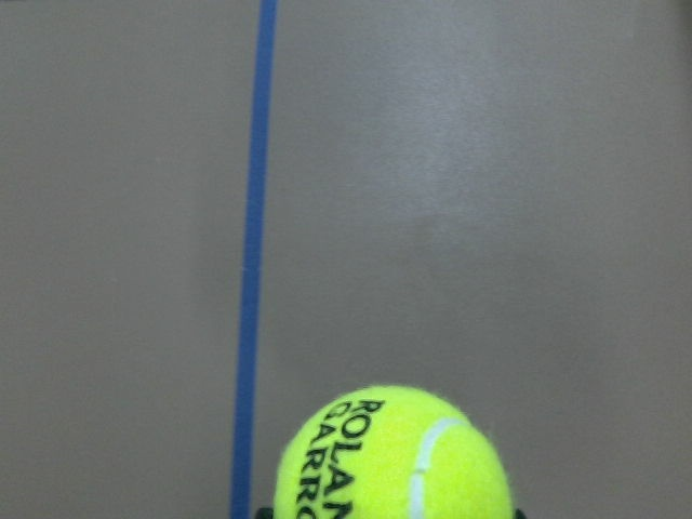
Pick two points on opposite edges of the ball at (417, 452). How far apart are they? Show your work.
Physical span ≈ 5.9 cm
Opposite edges: (284, 452), (495, 452)
Apparent span = 495 - 284 = 211 px
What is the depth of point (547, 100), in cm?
33.2
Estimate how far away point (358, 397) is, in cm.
14.8
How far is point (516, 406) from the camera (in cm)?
30.4
